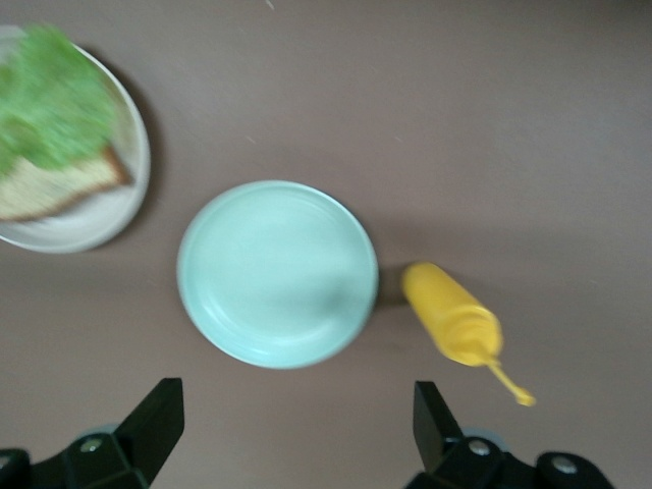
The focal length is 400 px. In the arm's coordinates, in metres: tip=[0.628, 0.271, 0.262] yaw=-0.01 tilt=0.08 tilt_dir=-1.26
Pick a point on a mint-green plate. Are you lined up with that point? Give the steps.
Mint-green plate: at (277, 267)
Spot straight below the gripper: (309, 255)
Gap right in the picture ≈ -0.034 m
Gap up in the picture ≈ -0.012 m
Picture right, in the arm's axes = (cos(yaw), sin(yaw)) = (cos(-0.01), sin(-0.01)) = (1.000, -0.010)
Picture up, in the arm's axes = (-sin(yaw), cos(yaw)) = (0.010, 1.000)
Move = gap right × picture right + gap up × picture up = -0.034 × (1.000, -0.010) + (-0.012) × (0.010, 1.000) = (-0.034, -0.012) m
Goal = tip + move = (0.628, 0.271) + (-0.034, -0.012) = (0.594, 0.259) m
Length of the move = √((-0.034)² + (-0.012)²) = 0.036 m
Lined up (within 0.02 m)? 0.036 ≥ 0.02, so no
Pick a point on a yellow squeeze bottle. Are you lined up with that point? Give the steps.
Yellow squeeze bottle: at (463, 328)
Spot straight below the gripper: (309, 255)
Gap right in the picture ≈ 0.113 m
Gap up in the picture ≈ -0.026 m
Picture right, in the arm's axes = (cos(yaw), sin(yaw)) = (cos(-0.01), sin(-0.01)) = (1.000, -0.010)
Picture up, in the arm's axes = (-sin(yaw), cos(yaw)) = (0.010, 1.000)
Move = gap right × picture right + gap up × picture up = 0.113 × (1.000, -0.010) + (-0.026) × (0.010, 1.000) = (0.113, -0.027) m
Goal = tip + move = (0.628, 0.271) + (0.113, -0.027) = (0.741, 0.244) m
Length of the move = √(0.113² + (-0.027)²) = 0.116 m
Lined up (within 0.02 m)? 0.116 ≥ 0.02, so no
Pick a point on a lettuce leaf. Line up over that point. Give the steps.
Lettuce leaf: at (57, 111)
Spot straight below the gripper: (309, 255)
Gap right in the picture ≈ -0.218 m
Gap up in the picture ≈ 0.143 m
Picture right, in the arm's axes = (cos(yaw), sin(yaw)) = (cos(-0.01), sin(-0.01)) = (1.000, -0.010)
Picture up, in the arm's axes = (-sin(yaw), cos(yaw)) = (0.010, 1.000)
Move = gap right × picture right + gap up × picture up = -0.218 × (1.000, -0.010) + 0.143 × (0.010, 1.000) = (-0.217, 0.145) m
Goal = tip + move = (0.628, 0.271) + (-0.217, 0.145) = (0.411, 0.416) m
Length of the move = √((-0.217)² + 0.145²) = 0.261 m
Lined up before the move (within 0.02 m)? 0.261 ≥ 0.02, so no
